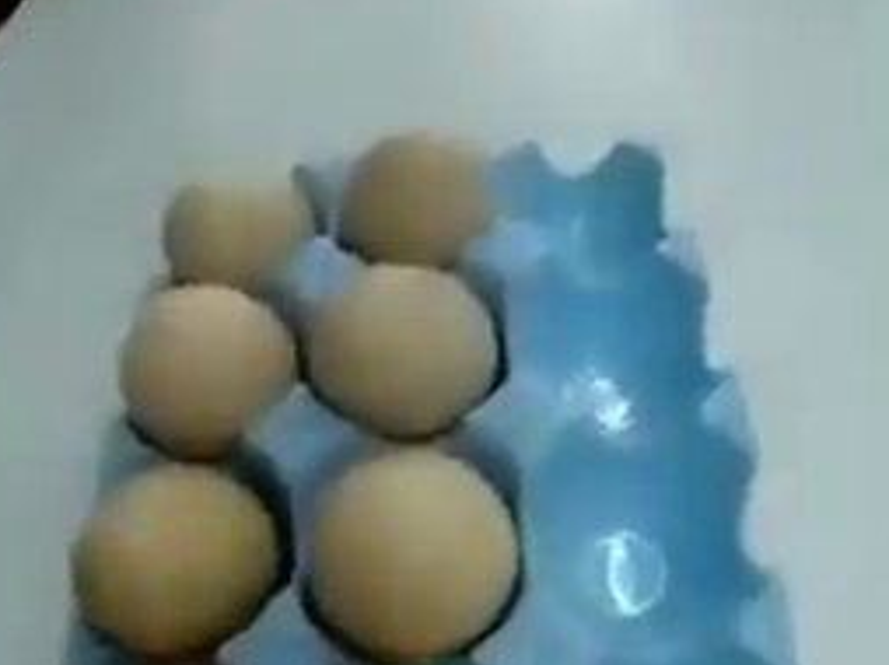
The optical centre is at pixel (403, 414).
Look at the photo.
Operator: Output the position of the tan egg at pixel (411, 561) relative to the camera: x, y, z in mm, axes x right, y down, z forward.
Robot: (1, 22, 121)
